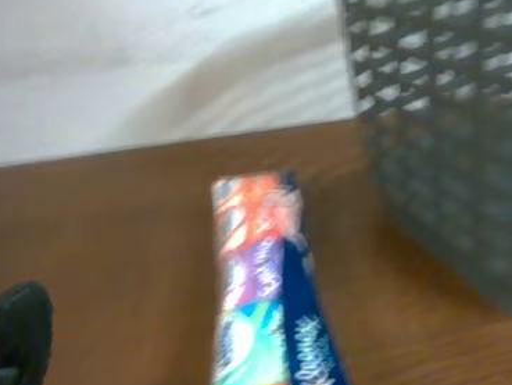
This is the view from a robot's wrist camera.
The fingertips would draw level with the long Kleenex tissue pack after a forward move of 99 millimeters.
Lining my fingers up with the long Kleenex tissue pack takes a sideways move of 14 millimeters to the left.
